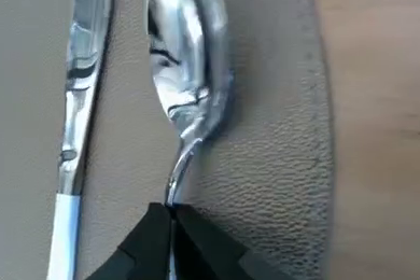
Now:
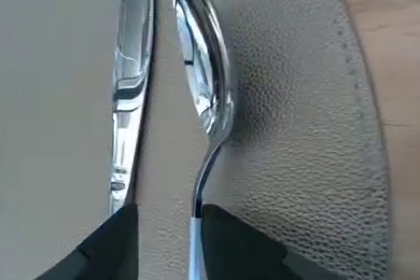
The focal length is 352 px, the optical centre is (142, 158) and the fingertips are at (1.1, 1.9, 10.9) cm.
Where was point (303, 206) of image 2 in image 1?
[256, 205]
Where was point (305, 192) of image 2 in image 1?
[260, 191]
